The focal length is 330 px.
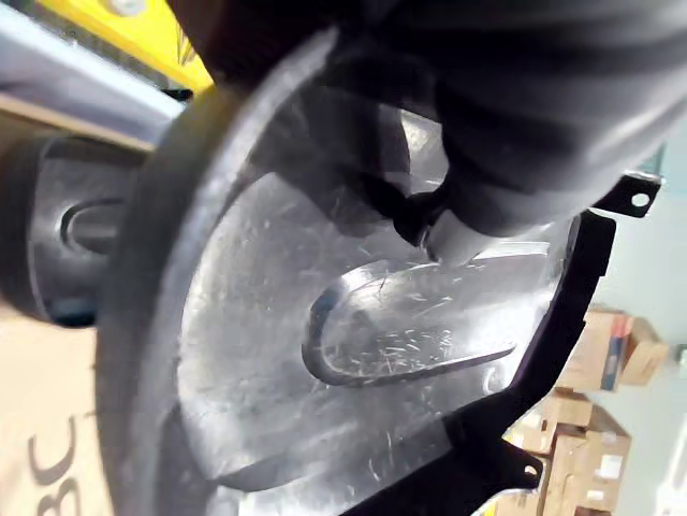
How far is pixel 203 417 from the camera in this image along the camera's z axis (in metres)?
0.109

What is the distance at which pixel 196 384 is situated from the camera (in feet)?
0.349

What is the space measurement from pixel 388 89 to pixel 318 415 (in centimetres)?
12.9

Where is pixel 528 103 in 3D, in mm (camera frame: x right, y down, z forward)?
(25, -25, 47)

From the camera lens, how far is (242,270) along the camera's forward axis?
10.6 centimetres

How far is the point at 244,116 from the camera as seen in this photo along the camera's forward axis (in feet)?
0.216

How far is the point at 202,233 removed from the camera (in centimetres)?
6.9

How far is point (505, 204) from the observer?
0.234 ft

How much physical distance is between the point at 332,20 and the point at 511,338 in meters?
0.228

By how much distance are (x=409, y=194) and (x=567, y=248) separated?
0.561 ft

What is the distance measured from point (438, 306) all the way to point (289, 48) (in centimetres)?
14.7

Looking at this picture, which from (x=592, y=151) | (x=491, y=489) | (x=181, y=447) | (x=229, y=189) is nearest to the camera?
(x=592, y=151)

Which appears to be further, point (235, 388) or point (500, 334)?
point (500, 334)

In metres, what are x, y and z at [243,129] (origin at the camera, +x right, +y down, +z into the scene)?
(-0.021, -0.029, 0.066)

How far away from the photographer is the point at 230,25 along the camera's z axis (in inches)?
2.63

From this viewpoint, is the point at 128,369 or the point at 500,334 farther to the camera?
the point at 500,334

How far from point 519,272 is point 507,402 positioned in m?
0.096

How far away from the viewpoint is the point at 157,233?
0.233ft

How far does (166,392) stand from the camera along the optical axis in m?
0.075

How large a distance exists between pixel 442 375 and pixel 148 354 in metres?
0.169

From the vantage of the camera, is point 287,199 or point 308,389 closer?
point 287,199

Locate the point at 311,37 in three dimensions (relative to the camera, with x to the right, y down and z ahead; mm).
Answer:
(-7, -43, 61)

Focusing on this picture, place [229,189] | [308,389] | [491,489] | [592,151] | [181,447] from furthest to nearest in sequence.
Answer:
1. [491,489]
2. [308,389]
3. [181,447]
4. [229,189]
5. [592,151]
